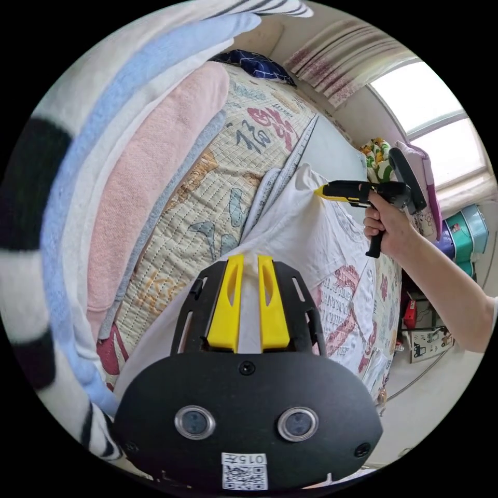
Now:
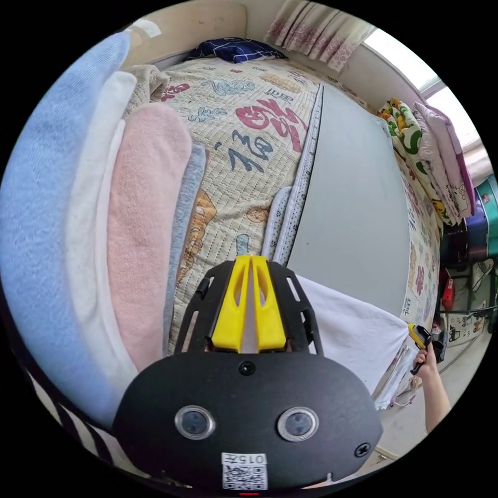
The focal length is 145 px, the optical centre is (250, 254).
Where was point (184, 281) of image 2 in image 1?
[172, 212]
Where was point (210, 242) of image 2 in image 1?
[207, 185]
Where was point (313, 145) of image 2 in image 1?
[301, 150]
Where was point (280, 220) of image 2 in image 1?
[270, 188]
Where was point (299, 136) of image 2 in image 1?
[291, 141]
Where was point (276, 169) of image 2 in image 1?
[270, 156]
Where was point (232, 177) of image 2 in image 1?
[235, 149]
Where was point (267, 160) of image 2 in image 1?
[265, 147]
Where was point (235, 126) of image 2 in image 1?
[245, 117]
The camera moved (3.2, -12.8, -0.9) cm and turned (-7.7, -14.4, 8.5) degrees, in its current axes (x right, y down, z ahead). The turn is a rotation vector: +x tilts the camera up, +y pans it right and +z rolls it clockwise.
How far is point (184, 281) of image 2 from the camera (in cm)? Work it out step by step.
Same point in image 1: (172, 212)
Lens distortion: too large to triangulate
Depth by eye ≈ 23.4 cm
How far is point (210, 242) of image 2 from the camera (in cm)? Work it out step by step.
Same point in image 1: (207, 185)
Lens distortion: too large to triangulate
Depth by eye ≈ 24.7 cm
